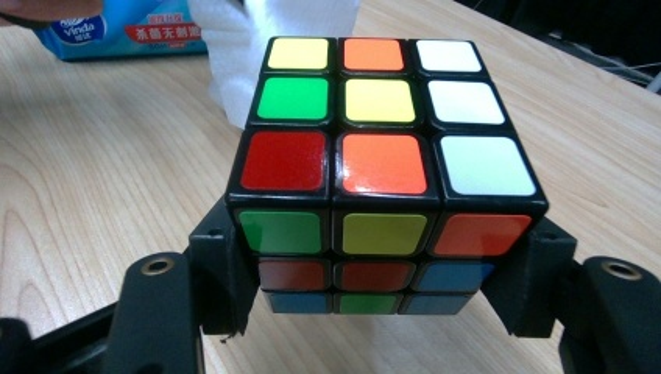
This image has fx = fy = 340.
(1) To give the wipe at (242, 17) more sideways clearance from the scrambled puzzle cube at (384, 195), which way should the wipe be slid in the image, left or right?
Solution: left
(2) If a grayscale depth render shows close things white and distant things black, which would be whiter, the scrambled puzzle cube at (384, 195) or the wipe?
Solution: the scrambled puzzle cube
(3) From the camera's viewpoint, on which side of the wipe is the scrambled puzzle cube at (384, 195) located: right or left?
Solution: right
(4) Does the scrambled puzzle cube at (384, 195) miss out on being the more distant of it and the wipe from the lens?
Solution: yes
